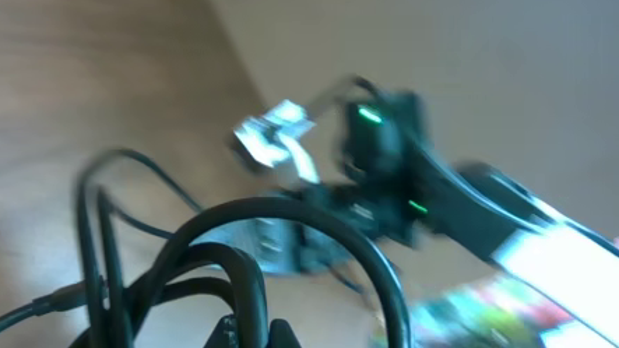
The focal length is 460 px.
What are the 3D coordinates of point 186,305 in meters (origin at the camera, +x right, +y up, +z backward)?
(-0.140, -0.149, -0.498)

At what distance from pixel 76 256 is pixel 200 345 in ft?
0.587

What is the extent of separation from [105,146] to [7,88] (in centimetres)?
11.5

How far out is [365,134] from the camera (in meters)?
0.379

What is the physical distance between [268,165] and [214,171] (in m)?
0.313

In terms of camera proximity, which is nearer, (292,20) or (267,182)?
(267,182)

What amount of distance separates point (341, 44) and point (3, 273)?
70.2 centimetres

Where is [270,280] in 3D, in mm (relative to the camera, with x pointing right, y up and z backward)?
(-60, -160, -678)

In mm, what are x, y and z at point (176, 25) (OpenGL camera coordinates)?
(-221, 246, -733)

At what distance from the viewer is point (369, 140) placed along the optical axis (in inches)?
14.92

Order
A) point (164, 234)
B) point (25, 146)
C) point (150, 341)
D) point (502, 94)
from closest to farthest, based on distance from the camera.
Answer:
point (25, 146)
point (150, 341)
point (164, 234)
point (502, 94)

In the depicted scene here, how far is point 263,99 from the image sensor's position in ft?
3.065

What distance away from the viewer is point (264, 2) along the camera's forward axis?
88.6 cm

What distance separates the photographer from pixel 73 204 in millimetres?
415

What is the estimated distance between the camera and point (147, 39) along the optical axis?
2.106ft

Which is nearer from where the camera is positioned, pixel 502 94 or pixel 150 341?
pixel 150 341

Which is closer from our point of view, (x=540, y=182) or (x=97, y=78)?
(x=97, y=78)

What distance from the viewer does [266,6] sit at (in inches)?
34.99

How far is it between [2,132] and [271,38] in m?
0.609

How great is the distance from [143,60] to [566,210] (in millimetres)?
765

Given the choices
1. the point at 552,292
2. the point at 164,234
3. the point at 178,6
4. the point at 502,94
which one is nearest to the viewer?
the point at 552,292

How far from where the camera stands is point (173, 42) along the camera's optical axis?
0.704m

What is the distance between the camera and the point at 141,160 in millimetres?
529
